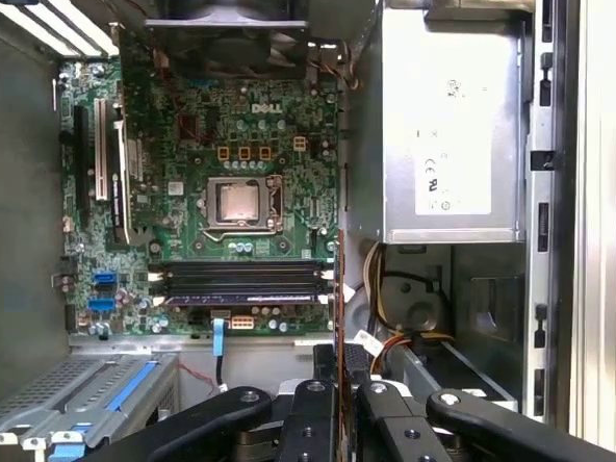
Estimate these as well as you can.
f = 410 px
the processor at (235, 201) distance from pixel (237, 101) ... 89 mm
the processor at (235, 201) depth ... 362 mm
depth order pixel (237, 101) vs pixel (596, 253) - farther ... Pixel (237, 101)
nearer the camera, pixel (586, 168) or pixel (41, 268) ... Pixel (586, 168)
est. distance pixel (41, 268) to pixel (477, 9) ... 362 mm
distance camera to pixel (477, 9) ... 219 mm
distance from camera to pixel (600, 331) ... 219 mm
3D distance between pixel (600, 331) and pixel (586, 168) ... 88 mm
